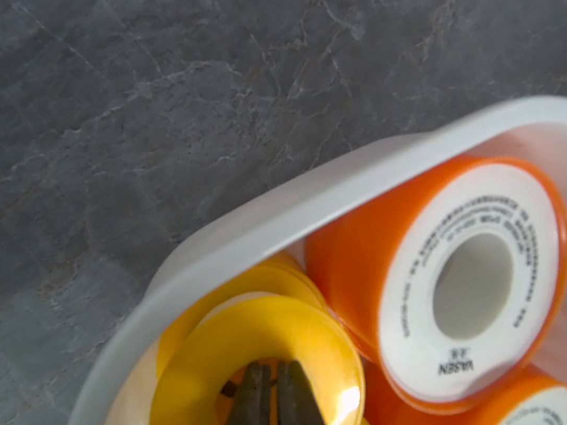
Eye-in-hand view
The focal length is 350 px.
the corner spool located at <196, 382> L/R - Left.
the corner spool located at <196, 382> z-depth - 3 inches.
